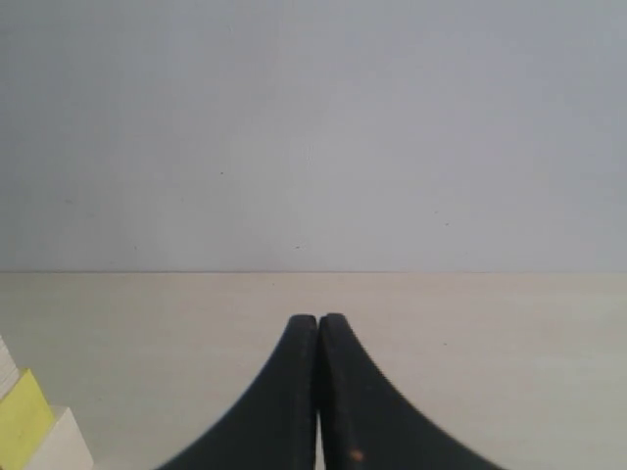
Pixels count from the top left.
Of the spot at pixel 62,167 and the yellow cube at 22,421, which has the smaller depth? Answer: the yellow cube at 22,421
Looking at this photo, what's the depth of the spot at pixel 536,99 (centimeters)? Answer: 56.6 cm
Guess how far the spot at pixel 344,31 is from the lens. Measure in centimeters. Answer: 55.2 cm
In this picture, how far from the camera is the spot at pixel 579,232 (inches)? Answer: 25.4 in
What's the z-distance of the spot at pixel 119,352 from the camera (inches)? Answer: 23.7 in
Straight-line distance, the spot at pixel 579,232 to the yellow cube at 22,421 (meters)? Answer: 0.653 m
